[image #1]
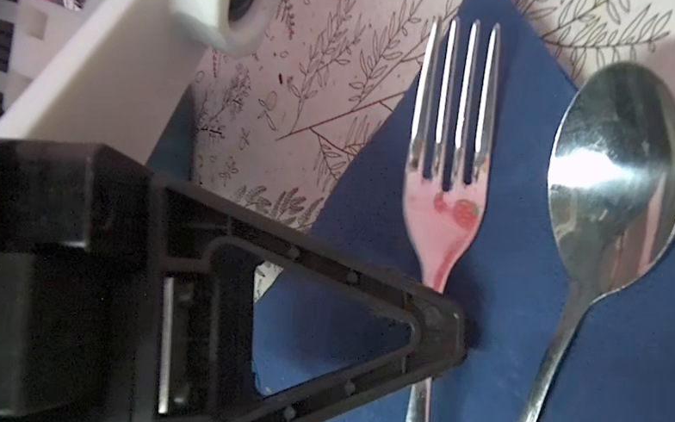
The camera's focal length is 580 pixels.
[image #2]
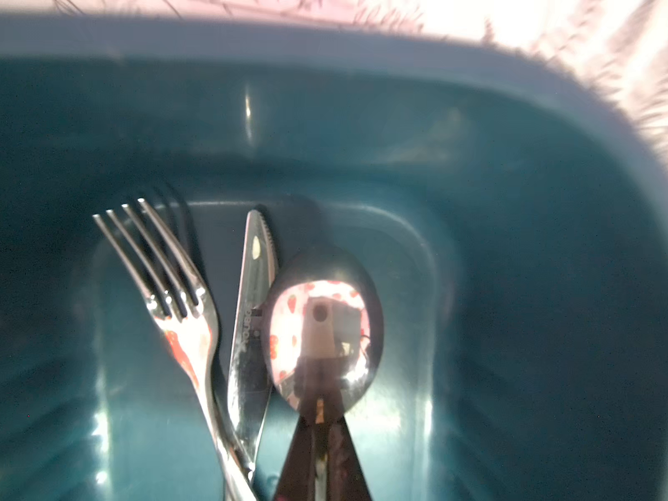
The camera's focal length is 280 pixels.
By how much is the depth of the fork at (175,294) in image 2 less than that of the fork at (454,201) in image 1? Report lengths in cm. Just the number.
6.7
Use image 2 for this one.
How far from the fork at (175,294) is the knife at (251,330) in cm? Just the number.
2.9
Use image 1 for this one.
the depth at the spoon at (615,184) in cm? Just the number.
11.5
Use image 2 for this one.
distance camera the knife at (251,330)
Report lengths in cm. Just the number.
10.1
